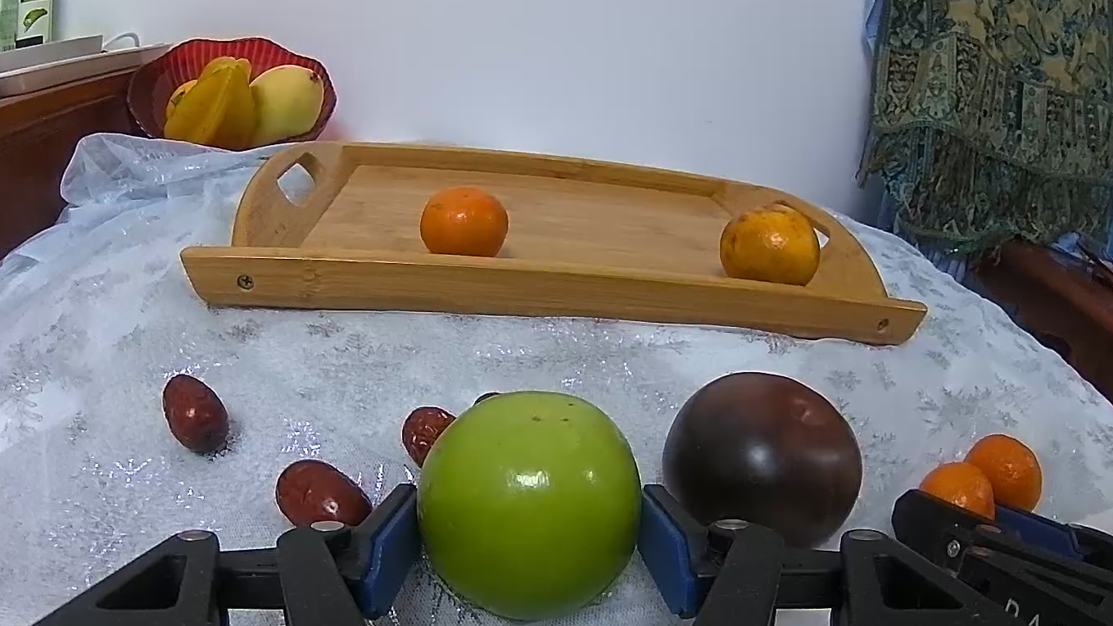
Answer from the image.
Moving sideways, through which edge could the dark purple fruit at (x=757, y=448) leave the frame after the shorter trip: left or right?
right
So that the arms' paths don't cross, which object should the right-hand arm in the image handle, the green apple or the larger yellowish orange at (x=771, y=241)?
the larger yellowish orange
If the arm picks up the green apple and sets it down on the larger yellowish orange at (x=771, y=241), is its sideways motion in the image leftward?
no
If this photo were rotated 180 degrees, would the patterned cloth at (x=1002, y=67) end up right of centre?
no
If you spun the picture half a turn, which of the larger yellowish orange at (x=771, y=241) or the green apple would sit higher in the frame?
the green apple
